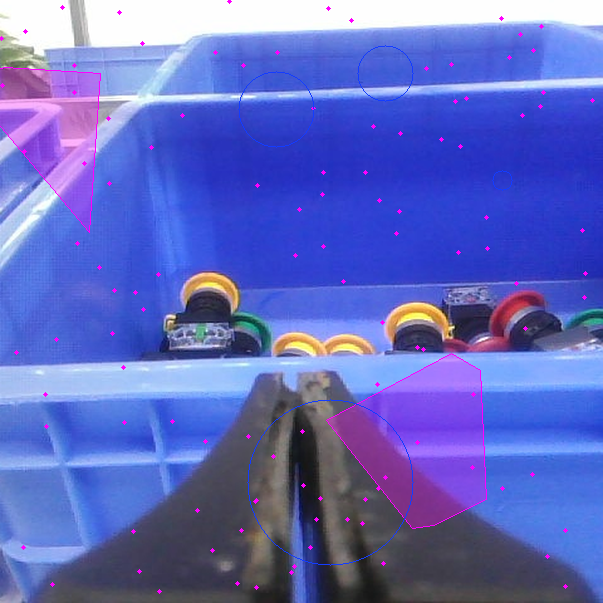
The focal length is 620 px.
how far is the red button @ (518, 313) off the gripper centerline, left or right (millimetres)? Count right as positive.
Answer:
141
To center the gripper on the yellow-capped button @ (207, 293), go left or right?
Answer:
left
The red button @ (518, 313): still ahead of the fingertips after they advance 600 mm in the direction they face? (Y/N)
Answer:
N
